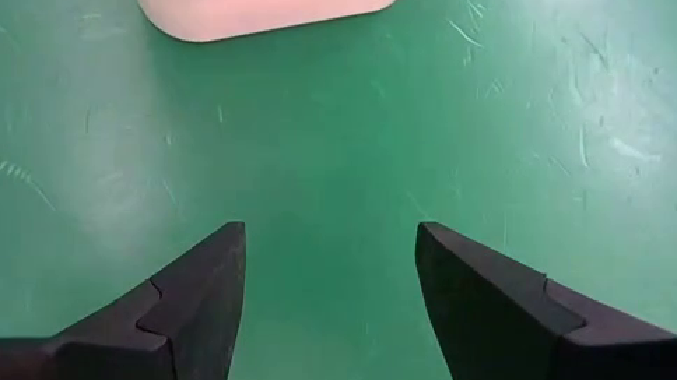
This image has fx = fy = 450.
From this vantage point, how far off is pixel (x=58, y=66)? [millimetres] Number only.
168
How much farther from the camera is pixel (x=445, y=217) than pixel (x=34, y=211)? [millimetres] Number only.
49
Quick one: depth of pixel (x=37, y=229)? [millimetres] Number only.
161
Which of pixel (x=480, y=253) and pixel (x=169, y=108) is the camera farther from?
pixel (x=169, y=108)
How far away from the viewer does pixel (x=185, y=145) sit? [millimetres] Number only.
179
